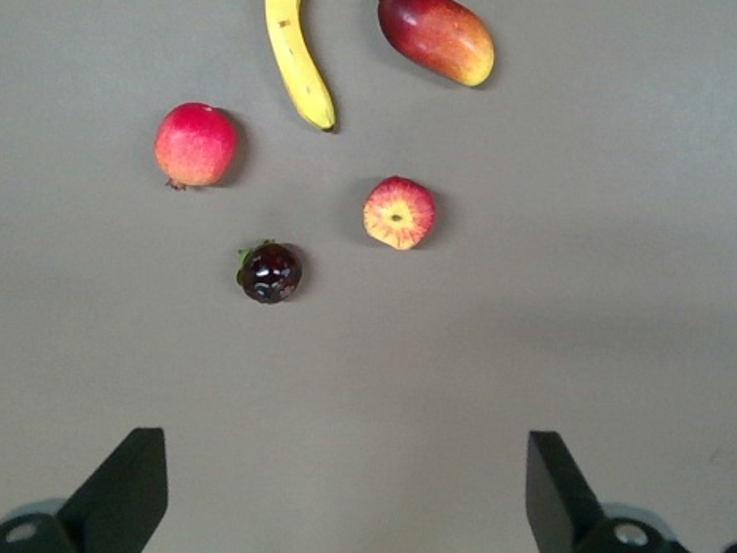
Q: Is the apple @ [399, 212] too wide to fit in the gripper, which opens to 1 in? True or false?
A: true
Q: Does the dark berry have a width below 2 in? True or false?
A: false
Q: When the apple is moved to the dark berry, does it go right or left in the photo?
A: left
